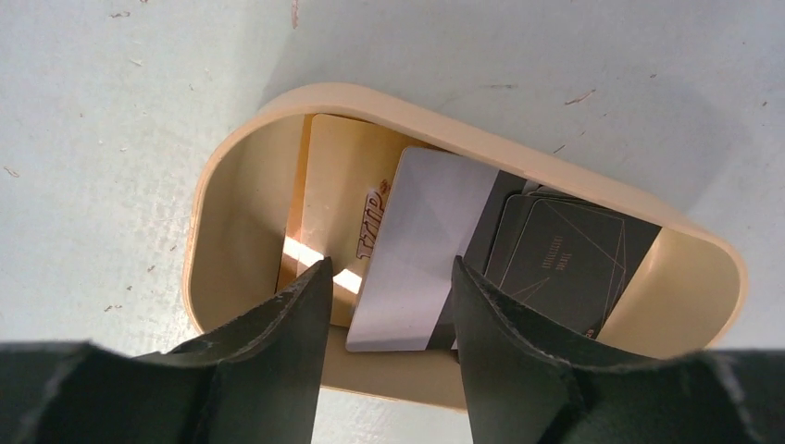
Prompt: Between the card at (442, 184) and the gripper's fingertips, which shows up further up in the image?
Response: The card at (442, 184) is further up in the image.

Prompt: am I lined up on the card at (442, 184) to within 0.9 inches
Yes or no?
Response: No

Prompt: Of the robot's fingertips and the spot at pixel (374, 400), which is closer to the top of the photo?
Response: The robot's fingertips are nearer the top of the photo than the spot at pixel (374, 400).

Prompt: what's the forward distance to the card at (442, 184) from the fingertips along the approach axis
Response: Around 1.0 centimeters forward.

